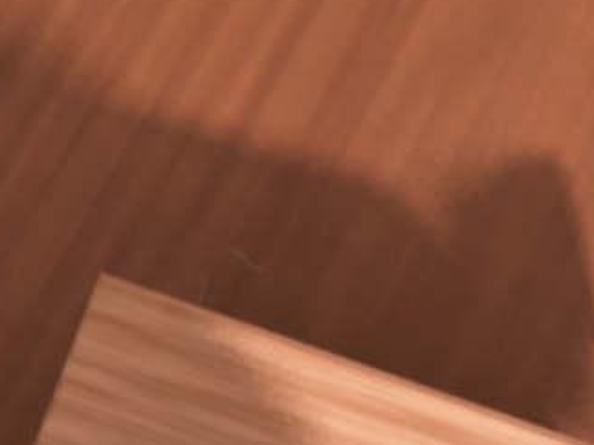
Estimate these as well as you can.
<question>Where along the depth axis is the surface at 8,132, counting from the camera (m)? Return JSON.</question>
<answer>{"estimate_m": 0.151}</answer>
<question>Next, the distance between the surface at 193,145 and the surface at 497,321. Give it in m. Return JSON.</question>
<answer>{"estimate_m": 0.054}</answer>
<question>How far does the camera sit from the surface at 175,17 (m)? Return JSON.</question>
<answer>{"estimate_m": 0.152}</answer>
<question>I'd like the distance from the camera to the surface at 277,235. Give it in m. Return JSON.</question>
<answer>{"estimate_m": 0.145}</answer>
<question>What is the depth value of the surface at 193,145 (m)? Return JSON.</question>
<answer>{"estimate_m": 0.148}</answer>
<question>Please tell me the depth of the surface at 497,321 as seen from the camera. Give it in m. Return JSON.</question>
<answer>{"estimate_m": 0.141}</answer>
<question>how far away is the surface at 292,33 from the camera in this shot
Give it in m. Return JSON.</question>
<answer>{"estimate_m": 0.150}</answer>
